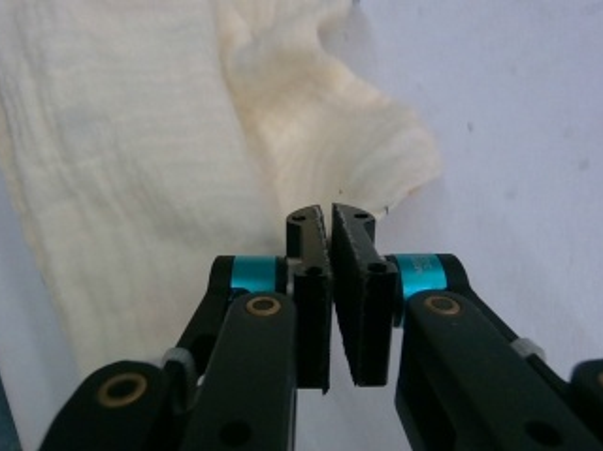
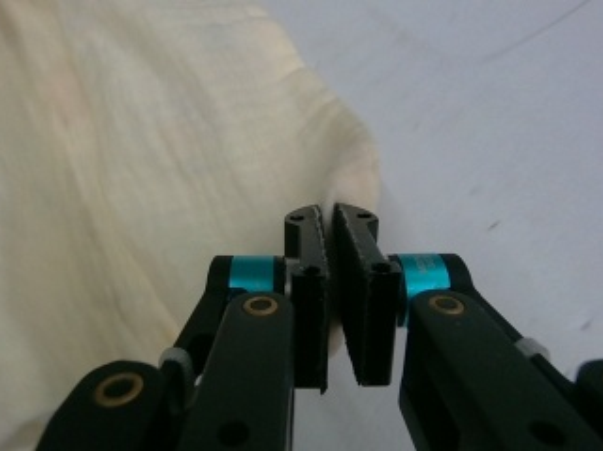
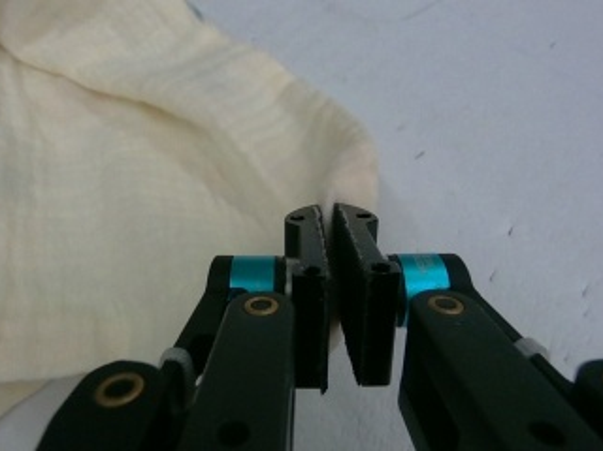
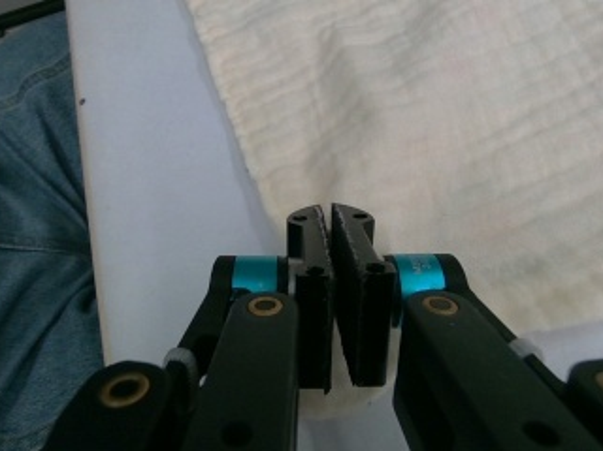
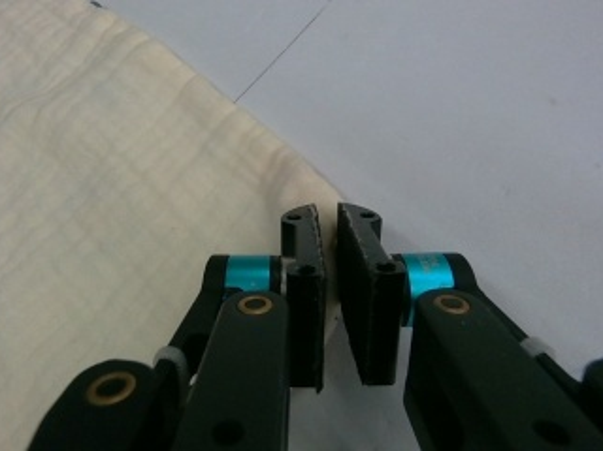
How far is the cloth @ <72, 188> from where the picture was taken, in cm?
13.9 cm.

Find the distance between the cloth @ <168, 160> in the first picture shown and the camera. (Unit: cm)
Roughly 15.4 cm.

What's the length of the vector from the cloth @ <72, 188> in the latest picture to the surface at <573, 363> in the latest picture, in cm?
I'd say 15.5 cm.

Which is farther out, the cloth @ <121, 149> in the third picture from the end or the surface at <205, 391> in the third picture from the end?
The cloth @ <121, 149> in the third picture from the end is deeper.

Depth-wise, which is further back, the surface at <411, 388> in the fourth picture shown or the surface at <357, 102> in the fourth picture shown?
The surface at <357, 102> in the fourth picture shown.

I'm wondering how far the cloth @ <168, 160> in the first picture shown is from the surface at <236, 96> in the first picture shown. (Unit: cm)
Roughly 3.9 cm.

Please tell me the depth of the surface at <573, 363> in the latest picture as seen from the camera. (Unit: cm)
That's 9.6 cm.

